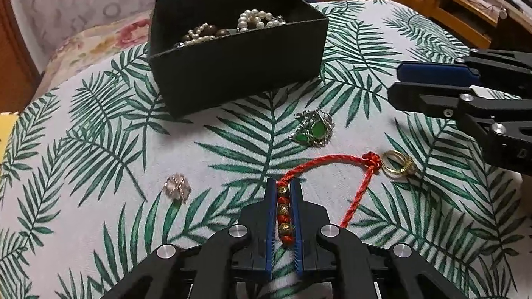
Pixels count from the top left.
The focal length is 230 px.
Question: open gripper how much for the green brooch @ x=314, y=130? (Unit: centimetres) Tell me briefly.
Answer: The true width of the green brooch @ x=314, y=130 is 2.3 centimetres.

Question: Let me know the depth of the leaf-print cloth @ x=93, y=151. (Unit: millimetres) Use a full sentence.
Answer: From the viewpoint of this photo, the leaf-print cloth @ x=93, y=151 is 139 millimetres away.

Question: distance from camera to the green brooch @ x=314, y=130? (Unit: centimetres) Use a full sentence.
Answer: The range from the camera to the green brooch @ x=314, y=130 is 15.4 centimetres.

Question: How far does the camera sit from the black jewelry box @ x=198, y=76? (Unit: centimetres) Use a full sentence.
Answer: In this image, the depth of the black jewelry box @ x=198, y=76 is roughly 14.5 centimetres.

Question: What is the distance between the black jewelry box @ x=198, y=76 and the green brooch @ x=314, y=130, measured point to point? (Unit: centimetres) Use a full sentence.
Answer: In the real scene, the black jewelry box @ x=198, y=76 and the green brooch @ x=314, y=130 are separated by 8.5 centimetres, point to point.

